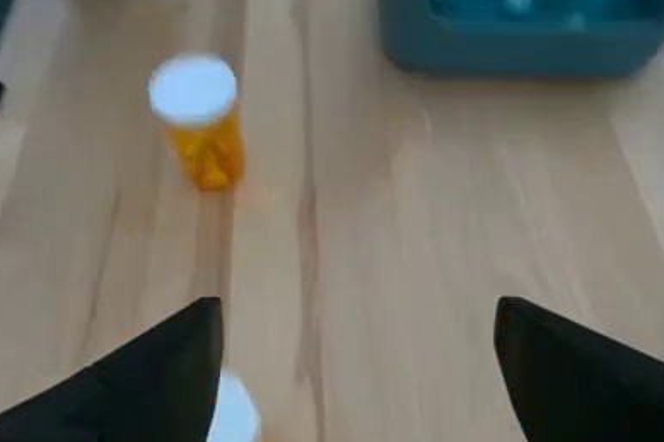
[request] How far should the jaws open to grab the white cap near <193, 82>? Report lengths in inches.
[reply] 1.8 in
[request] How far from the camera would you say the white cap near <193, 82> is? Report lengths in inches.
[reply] 11.2 in
